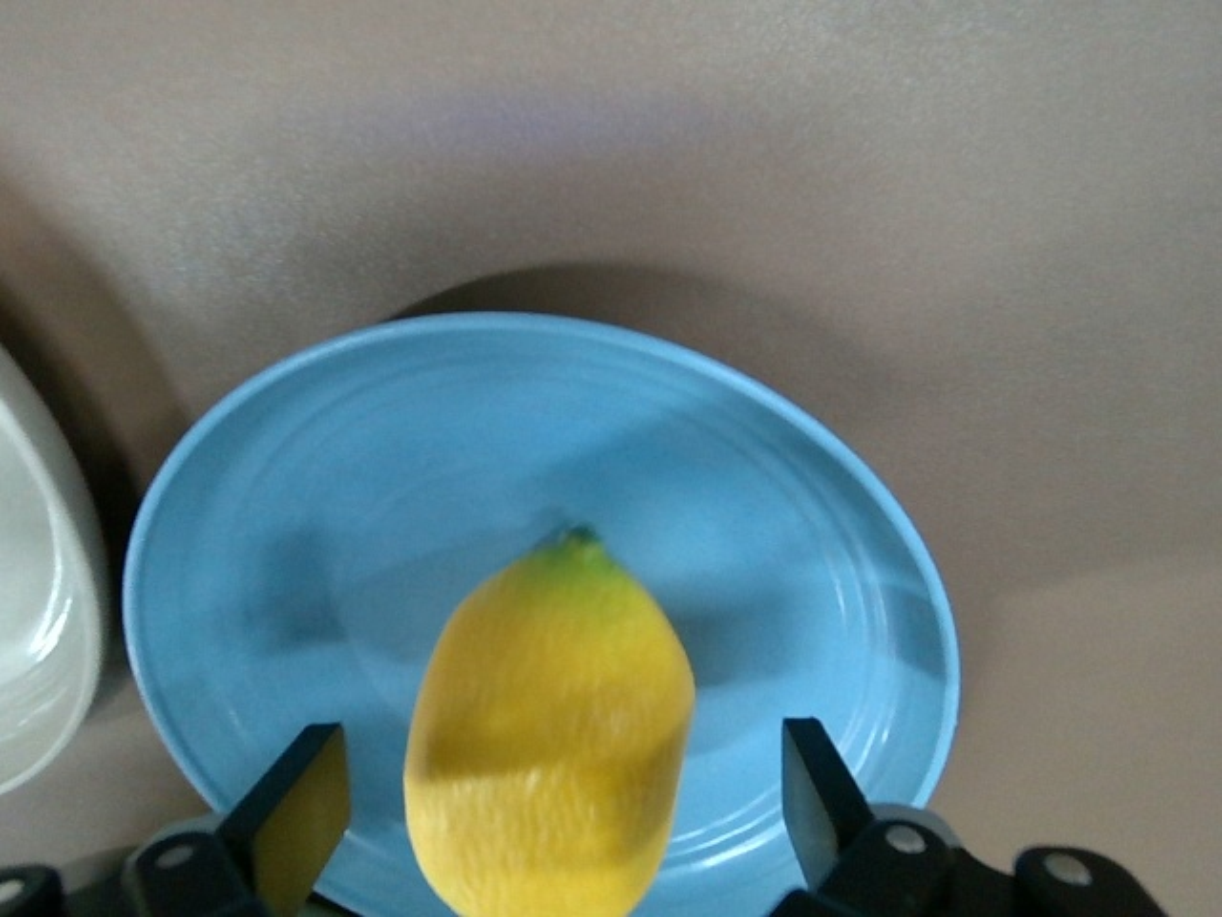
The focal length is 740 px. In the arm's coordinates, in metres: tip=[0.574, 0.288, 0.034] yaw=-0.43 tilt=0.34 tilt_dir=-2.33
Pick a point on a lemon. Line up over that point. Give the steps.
Lemon: pixel (558, 692)
Going straight down, the gripper lands at: (567, 730)
Offset right in the picture ≈ -0.002 m
Offset up in the picture ≈ 0.011 m
Picture right, in the arm's axes = (cos(yaw), sin(yaw)) = (cos(-0.43), sin(-0.43)) = (0.909, -0.417)
Picture up, in the arm's axes = (-sin(yaw), cos(yaw)) = (0.417, 0.909)
Move = offset right × picture right + offset up × picture up = -0.002 × (0.909, -0.417) + 0.011 × (0.417, 0.909) = (0.003, 0.011) m
Goal = tip + move = (0.574, 0.288) + (0.003, 0.011) = (0.577, 0.299) m
Distance to move = √(0.003² + 0.011²) = 0.011 m
Lined up before moving (within 0.02 m)? 0.011 < 0.02, so yes
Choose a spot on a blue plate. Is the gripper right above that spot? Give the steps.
Blue plate: pixel (325, 516)
Going straight down, the gripper lands at: (567, 730)
Offset right in the picture ≈ -0.069 m
Offset up in the picture ≈ 0.030 m
Picture right, in the arm's axes = (cos(yaw), sin(yaw)) = (cos(-0.43), sin(-0.43)) = (0.909, -0.417)
Picture up, in the arm's axes = (-sin(yaw), cos(yaw)) = (0.417, 0.909)
Move = offset right × picture right + offset up × picture up = -0.069 × (0.909, -0.417) + 0.030 × (0.417, 0.909) = (-0.050, 0.056) m
Goal = tip + move = (0.574, 0.288) + (-0.050, 0.056) = (0.524, 0.344) m
Distance to move = √((-0.050)² + 0.056²) = 0.075 m
Lined up (within 0.02 m)? 0.075 ≥ 0.02, so no
